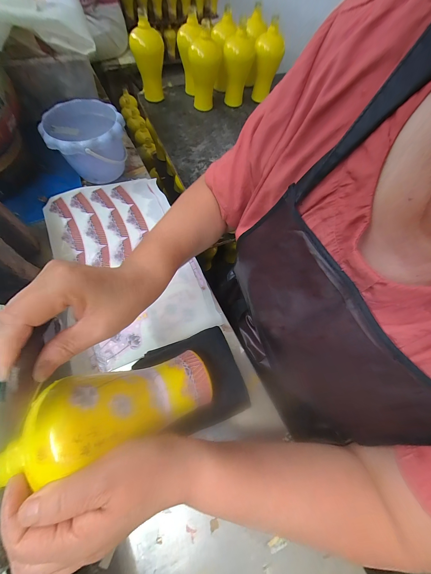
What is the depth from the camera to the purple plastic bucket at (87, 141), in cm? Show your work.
Edge pixels: (37, 128), (124, 128)
Physical size parallel to the image plane ≈ 19.5 cm
Size in pixels = 124 - 37 = 87 px
Focal length ≈ 220 px
Depth = focal length × physical size / size in pixels = 220 × 19.5 / 87 = 49.3 cm
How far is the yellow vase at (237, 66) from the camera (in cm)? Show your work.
Edge pixels: (238, 25), (238, 107)
Physical size parallel to the image plane ≈ 29.9 cm
Size in pixels = 107 - 25 = 82 px
Depth = focal length × physical size / size in pixels = 220 × 29.9 / 82 = 80.2 cm
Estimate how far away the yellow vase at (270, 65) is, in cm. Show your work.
Edge pixels: (271, 20), (266, 96)
Physical size parallel to the image plane ≈ 27.5 cm
Size in pixels = √((271 - 266)² + (96 - 20)²) = 76 px
Depth = focal length × physical size / size in pixels = 220 × 27.5 / 76 = 79.6 cm
